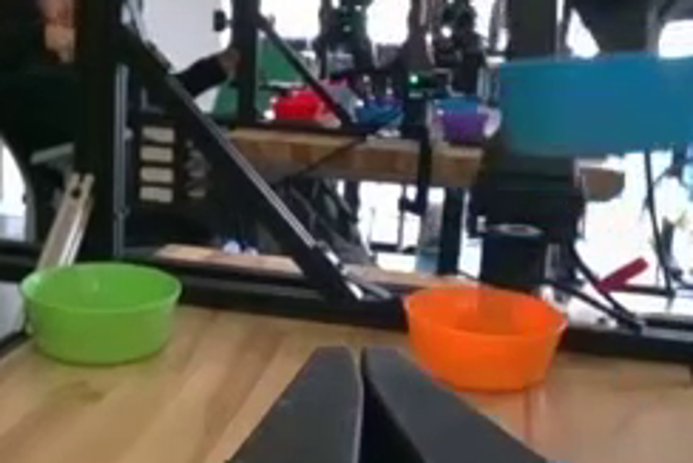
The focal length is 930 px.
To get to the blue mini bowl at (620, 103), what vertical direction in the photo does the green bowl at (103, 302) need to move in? Up.
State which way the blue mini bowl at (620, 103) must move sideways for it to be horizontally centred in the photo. Left.
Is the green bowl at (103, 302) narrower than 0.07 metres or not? No.
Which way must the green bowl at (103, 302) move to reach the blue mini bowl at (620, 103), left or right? Right.
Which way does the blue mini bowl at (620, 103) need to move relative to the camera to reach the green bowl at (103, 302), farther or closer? Farther.
